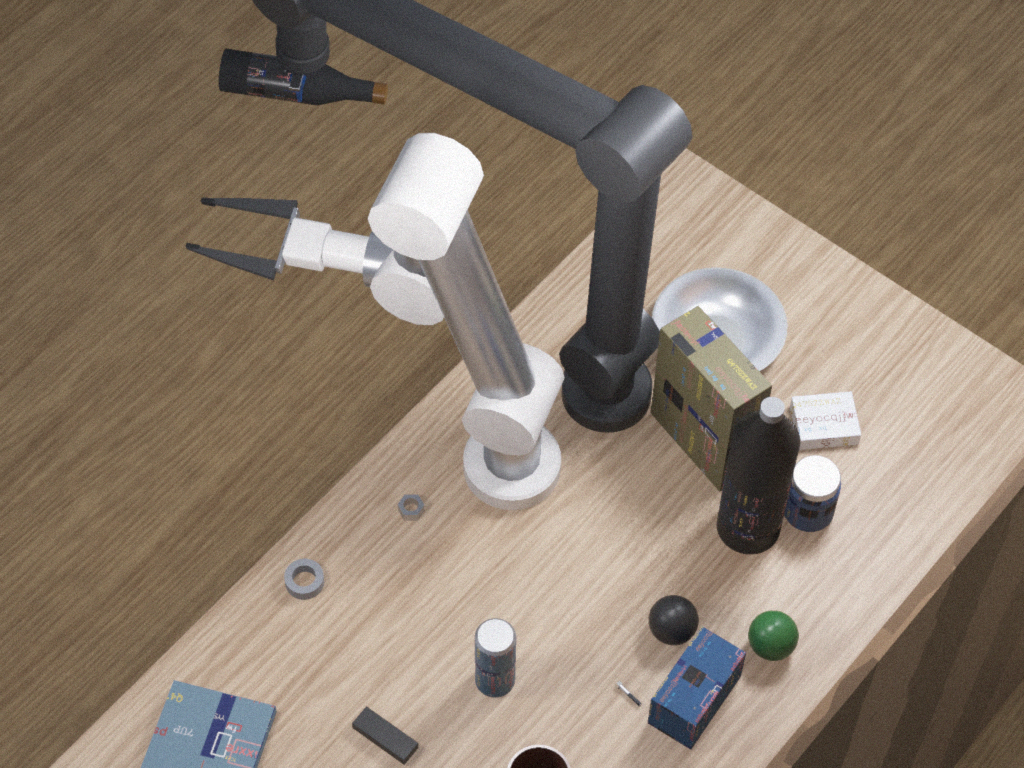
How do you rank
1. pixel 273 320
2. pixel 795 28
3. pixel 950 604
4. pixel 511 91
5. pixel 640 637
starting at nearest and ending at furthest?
pixel 950 604 < pixel 511 91 < pixel 640 637 < pixel 273 320 < pixel 795 28

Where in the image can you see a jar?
[813, 494]

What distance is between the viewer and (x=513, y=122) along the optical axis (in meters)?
4.374

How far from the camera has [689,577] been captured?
3.086 metres

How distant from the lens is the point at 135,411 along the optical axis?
13.181 ft

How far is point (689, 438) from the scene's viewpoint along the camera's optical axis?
10.334 ft

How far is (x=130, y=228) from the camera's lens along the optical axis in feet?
13.878

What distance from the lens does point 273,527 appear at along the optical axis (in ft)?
12.783

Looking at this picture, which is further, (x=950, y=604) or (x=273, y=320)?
(x=273, y=320)

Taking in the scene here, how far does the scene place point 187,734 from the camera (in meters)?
2.937

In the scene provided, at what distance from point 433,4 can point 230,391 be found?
97.3cm

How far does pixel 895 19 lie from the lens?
14.839ft

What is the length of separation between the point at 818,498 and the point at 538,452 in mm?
382

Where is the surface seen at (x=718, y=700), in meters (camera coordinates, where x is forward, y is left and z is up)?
(2.943, -0.266, -0.408)

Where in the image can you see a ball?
[673,620]

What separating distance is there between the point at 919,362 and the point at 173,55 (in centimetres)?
182.1

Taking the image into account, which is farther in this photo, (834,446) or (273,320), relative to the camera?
(273,320)

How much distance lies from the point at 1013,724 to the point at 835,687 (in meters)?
1.441

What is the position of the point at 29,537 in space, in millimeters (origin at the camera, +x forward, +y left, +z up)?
(3881, 821, -261)
